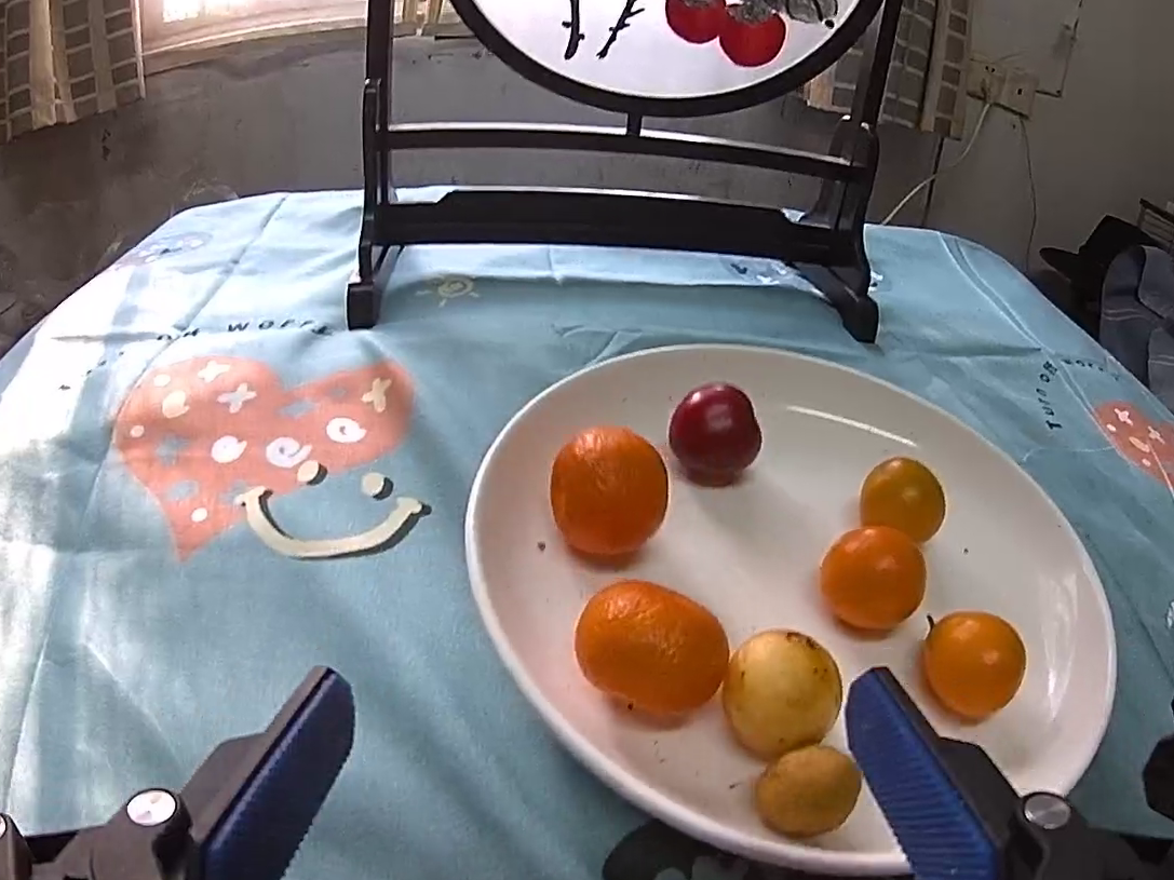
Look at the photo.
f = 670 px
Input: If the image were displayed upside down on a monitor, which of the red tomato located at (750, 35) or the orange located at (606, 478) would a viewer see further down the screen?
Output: The red tomato
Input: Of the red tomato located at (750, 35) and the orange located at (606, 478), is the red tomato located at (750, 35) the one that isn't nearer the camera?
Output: Yes
